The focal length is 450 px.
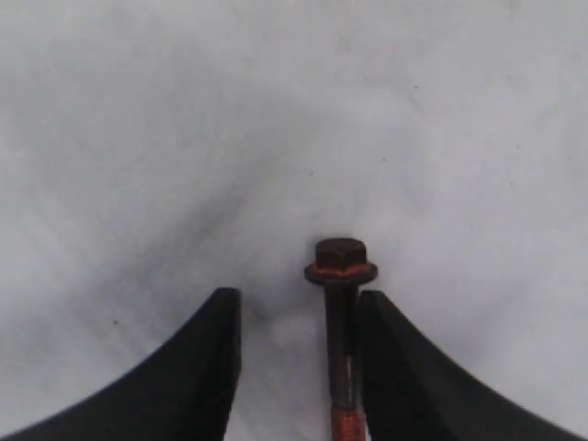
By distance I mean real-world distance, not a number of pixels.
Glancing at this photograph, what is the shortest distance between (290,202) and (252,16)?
0.169 feet

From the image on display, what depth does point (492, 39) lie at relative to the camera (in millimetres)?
141

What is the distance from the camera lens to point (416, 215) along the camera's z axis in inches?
5.44

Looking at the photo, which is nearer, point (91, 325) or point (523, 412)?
point (523, 412)

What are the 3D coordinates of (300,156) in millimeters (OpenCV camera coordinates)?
(2, -13, 128)

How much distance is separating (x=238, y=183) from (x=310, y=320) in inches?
1.78

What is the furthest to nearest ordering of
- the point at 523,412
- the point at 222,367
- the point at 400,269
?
the point at 400,269
the point at 222,367
the point at 523,412

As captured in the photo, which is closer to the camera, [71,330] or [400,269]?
[71,330]

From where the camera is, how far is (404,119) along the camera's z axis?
0.135 m

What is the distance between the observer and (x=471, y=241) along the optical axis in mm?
143

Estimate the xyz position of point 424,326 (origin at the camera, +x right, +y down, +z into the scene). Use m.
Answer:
(0.040, 0.039, 0.141)

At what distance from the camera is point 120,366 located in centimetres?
12.1

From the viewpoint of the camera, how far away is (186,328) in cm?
9.2

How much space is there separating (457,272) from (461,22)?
0.250 ft

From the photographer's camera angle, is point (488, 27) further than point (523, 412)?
Yes

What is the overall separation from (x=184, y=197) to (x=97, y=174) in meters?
0.022

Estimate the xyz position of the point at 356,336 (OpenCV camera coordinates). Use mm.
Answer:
(16, 36, 122)

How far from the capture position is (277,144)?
4.98 inches

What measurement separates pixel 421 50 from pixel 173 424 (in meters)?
0.118

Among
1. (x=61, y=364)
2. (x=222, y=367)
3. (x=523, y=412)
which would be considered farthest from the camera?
(x=61, y=364)

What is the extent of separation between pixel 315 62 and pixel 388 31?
24 mm

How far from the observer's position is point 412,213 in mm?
138

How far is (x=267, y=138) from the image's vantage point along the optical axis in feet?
0.413
